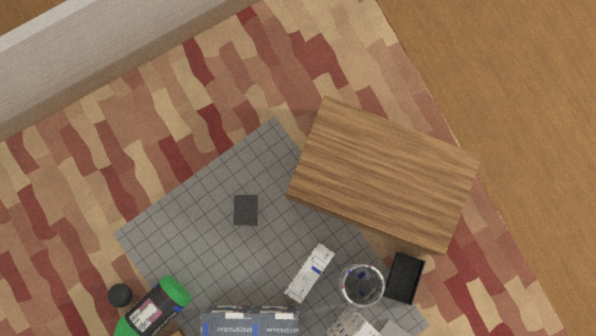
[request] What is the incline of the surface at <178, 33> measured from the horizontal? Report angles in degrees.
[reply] 90 deg
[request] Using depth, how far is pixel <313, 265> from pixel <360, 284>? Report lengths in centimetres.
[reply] 9 centimeters
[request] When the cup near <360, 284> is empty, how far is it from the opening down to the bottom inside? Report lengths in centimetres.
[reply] 9 centimeters
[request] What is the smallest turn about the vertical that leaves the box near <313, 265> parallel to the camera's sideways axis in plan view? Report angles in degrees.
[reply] 55 deg
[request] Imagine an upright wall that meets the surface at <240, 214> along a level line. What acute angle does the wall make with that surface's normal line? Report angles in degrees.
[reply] 0 deg
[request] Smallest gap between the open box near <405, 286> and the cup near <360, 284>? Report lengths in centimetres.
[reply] 2 centimeters
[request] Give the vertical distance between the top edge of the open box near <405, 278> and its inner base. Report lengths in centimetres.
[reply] 2 centimeters
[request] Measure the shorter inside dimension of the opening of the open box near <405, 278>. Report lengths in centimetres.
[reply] 4 centimeters
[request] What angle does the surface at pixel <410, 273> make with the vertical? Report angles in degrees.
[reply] 89 deg
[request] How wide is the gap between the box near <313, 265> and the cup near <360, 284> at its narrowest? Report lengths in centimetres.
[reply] 3 centimeters
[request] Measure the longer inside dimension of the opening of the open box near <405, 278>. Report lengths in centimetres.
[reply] 7 centimeters
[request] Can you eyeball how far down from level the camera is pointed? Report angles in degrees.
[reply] 82 deg
